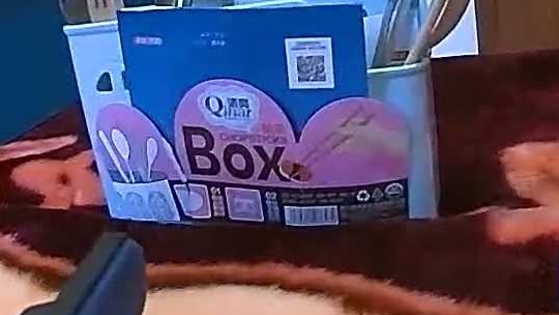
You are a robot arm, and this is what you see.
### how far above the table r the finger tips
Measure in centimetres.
7.4 cm.

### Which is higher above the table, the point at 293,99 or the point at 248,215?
The point at 293,99.

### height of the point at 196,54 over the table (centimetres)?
9.0 cm.

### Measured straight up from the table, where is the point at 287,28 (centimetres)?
9.7 cm.

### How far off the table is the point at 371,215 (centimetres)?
0.0 cm.

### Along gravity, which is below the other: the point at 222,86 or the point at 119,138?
The point at 119,138.

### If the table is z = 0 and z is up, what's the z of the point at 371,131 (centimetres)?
4.5 cm.

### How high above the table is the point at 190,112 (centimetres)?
6.2 cm.

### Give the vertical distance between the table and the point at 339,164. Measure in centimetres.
3.1 cm.

